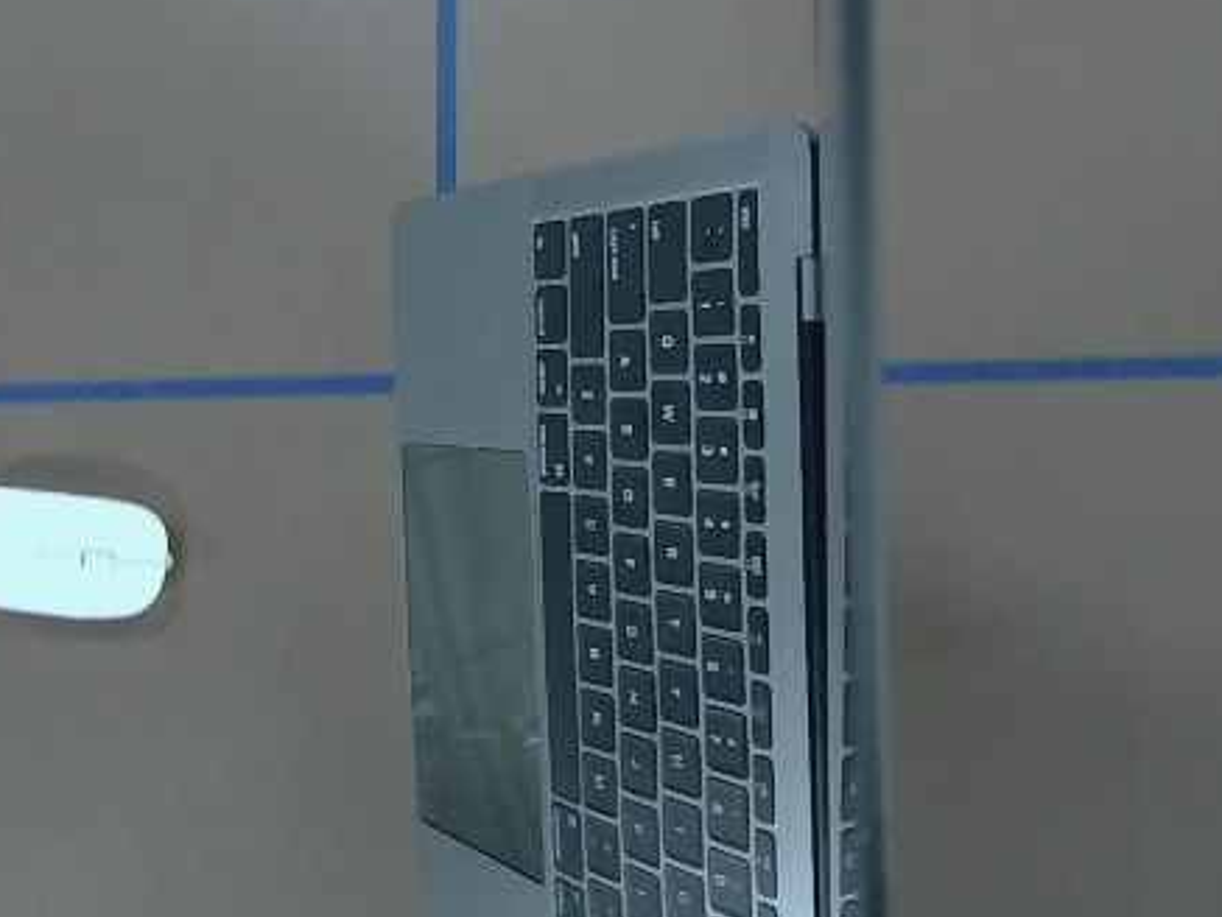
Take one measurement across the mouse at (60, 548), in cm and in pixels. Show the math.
Physical size ≈ 5.8 cm
Opposite edges: (53, 617), (67, 492)
Apparent size = √((67 − 53)² + (617 − 492)²) = 126 px
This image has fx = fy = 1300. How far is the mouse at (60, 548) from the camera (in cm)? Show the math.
Depth = focal length × physical size ÷ apparent size = 1300 × 5.8 ÷ 126 = 59.8 cm
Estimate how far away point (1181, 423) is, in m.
0.56
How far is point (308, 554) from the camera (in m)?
0.59
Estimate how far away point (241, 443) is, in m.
0.60
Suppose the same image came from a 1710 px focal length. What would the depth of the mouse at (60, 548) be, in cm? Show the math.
Depth = focal length × physical size ÷ apparent size = 1710 × 5.8 ÷ 126 = 78.7 cm
